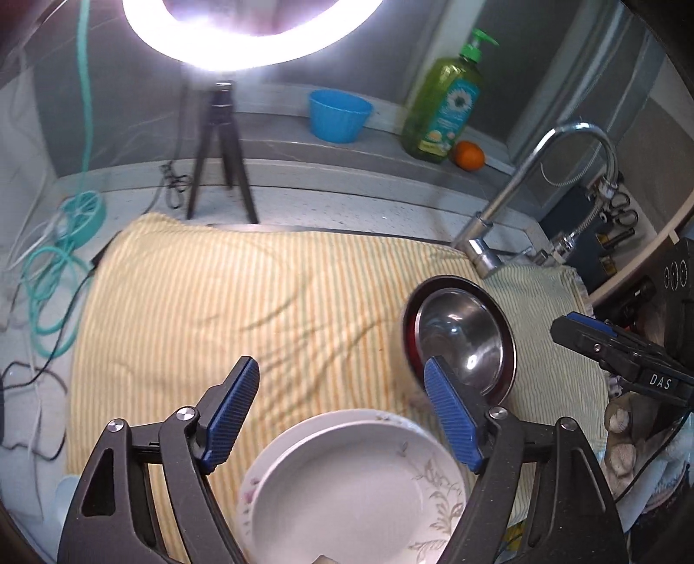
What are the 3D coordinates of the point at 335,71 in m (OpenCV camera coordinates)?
(-0.012, -0.404, 0.378)

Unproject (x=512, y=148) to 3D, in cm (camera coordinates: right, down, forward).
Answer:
(48.2, -39.6, 56.5)

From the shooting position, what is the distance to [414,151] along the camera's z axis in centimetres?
43.1

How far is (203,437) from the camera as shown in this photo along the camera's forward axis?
63 mm

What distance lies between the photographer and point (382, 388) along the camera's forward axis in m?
0.260

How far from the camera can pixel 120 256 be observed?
0.815 feet

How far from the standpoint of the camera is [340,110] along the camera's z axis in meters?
0.334

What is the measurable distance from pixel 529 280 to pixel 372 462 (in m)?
0.439

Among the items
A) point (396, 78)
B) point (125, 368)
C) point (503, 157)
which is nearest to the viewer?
point (125, 368)

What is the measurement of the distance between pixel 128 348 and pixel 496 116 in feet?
2.770

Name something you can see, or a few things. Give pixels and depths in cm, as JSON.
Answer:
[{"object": "yellow striped cloth", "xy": [260, 312], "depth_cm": 26.8}, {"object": "dark-rimmed bowl", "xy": [466, 333], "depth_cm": 26.7}]

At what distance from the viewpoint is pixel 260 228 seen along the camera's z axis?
37.0cm

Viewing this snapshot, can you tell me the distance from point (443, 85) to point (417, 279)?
1.060 ft

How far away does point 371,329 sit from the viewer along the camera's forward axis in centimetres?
29.1

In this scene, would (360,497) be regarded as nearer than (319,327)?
Yes

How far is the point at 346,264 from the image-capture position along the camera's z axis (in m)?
0.334

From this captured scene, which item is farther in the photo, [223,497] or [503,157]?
[503,157]

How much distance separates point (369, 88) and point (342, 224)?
29.5 centimetres
